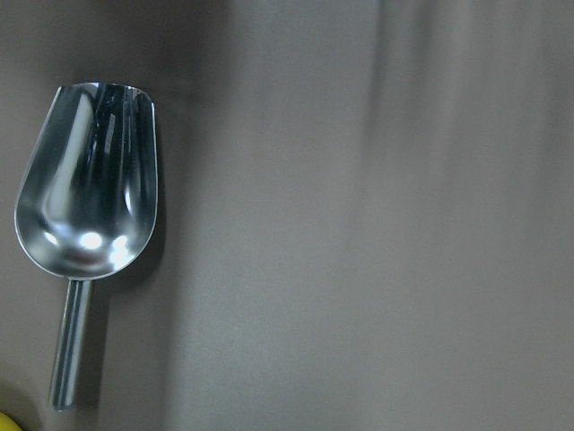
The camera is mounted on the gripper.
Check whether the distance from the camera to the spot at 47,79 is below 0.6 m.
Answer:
Yes.
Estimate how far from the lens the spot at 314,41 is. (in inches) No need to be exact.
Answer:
13 in.
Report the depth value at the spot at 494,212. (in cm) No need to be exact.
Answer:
35 cm.
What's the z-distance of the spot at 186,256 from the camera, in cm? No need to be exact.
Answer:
34 cm.
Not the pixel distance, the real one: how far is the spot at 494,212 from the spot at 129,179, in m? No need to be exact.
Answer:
0.30 m.
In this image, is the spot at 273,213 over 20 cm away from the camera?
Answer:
Yes.
